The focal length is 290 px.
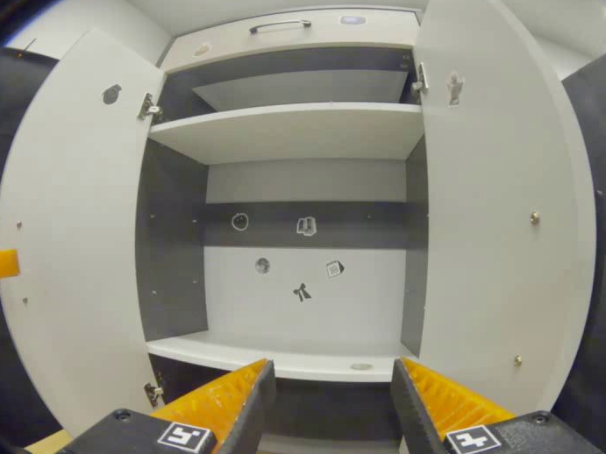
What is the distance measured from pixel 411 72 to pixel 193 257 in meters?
0.60

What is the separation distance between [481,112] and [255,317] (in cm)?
59.9

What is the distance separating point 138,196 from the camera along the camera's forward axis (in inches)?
15.82

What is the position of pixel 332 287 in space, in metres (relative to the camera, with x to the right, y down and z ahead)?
(0.062, 0.146, 0.577)

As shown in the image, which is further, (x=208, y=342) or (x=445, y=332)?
(x=208, y=342)

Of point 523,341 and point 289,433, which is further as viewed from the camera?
point 289,433

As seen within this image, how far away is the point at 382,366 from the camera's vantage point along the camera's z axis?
1.242 feet

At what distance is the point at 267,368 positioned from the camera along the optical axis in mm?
131

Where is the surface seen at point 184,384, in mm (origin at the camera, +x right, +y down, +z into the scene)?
(-253, 349, 448)

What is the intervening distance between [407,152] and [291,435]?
0.69 metres

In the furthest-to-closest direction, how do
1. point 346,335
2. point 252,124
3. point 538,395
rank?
point 346,335, point 252,124, point 538,395

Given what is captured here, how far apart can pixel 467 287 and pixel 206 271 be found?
1.845ft

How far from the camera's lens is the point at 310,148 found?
51.9cm

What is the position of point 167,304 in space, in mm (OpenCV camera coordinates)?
(-264, 160, 477)

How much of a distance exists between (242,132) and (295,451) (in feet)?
2.22

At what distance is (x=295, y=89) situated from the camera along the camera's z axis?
500mm

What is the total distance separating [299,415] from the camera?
45.1cm

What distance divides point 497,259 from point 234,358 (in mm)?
414

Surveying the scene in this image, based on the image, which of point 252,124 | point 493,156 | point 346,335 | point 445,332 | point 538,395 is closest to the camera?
point 538,395

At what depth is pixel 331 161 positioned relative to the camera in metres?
0.59

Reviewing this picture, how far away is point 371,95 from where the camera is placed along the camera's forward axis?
50.6 centimetres

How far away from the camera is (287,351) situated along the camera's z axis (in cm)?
47.4

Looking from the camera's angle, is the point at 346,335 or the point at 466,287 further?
the point at 346,335
